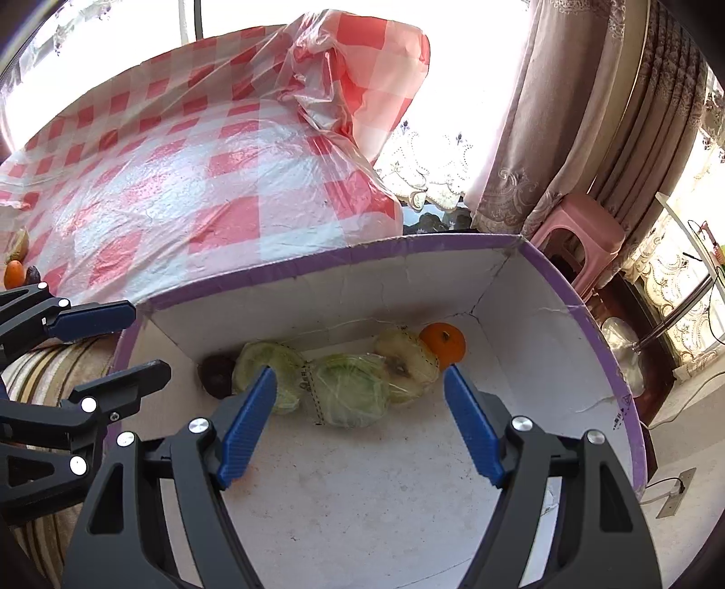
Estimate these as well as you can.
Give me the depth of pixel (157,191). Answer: The camera is 8.8 inches from pixel (157,191).
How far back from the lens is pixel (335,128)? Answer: About 10.3 inches.
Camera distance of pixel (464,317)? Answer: 11.3 inches from the camera.
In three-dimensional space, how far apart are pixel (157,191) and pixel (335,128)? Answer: Around 8.0 inches.
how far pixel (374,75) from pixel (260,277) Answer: It comes to 10.9 inches.
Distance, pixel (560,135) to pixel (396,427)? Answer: Somewhere around 36.9 inches.
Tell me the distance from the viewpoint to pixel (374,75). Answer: About 10.1 inches.
